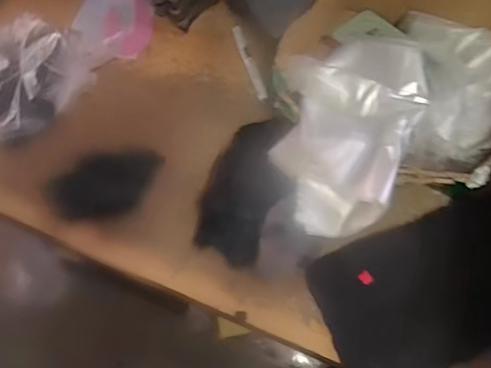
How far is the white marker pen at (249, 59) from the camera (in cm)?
72.7
